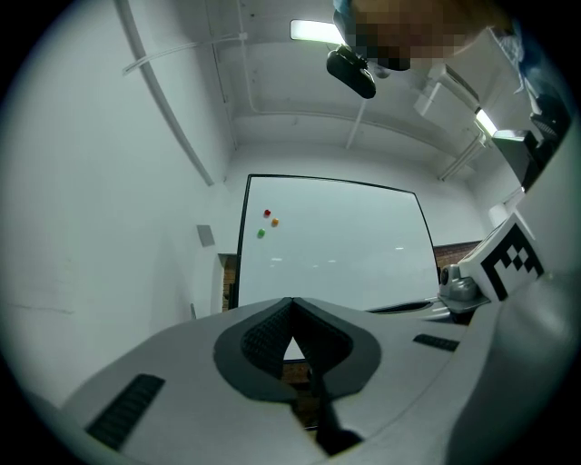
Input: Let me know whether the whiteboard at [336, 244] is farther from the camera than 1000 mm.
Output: no
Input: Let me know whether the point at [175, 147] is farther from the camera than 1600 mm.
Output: no
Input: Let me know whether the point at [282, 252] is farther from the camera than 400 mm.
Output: yes
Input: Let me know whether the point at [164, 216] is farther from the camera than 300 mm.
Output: yes
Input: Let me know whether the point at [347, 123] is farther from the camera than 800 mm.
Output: yes
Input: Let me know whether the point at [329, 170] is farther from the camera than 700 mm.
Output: yes
